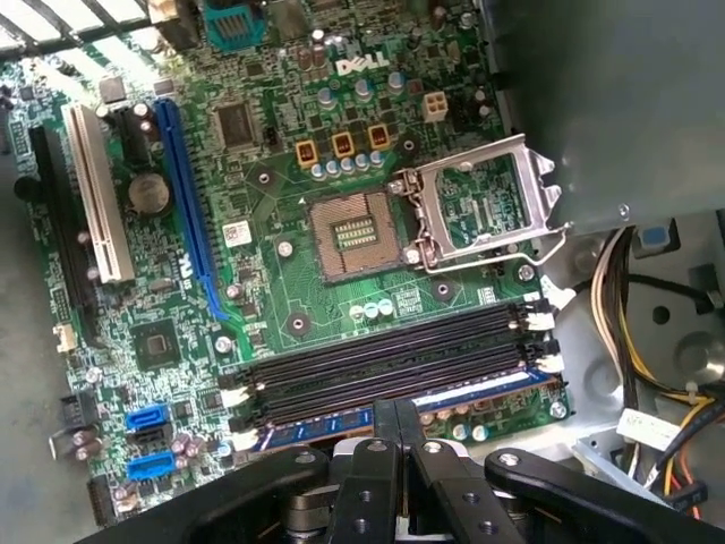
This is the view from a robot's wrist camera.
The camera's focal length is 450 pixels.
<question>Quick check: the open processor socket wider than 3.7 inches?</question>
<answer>No.</answer>
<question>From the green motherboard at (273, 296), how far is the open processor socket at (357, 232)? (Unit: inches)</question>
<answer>2.1 inches.</answer>
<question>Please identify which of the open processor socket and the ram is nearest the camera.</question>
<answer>The ram.</answer>
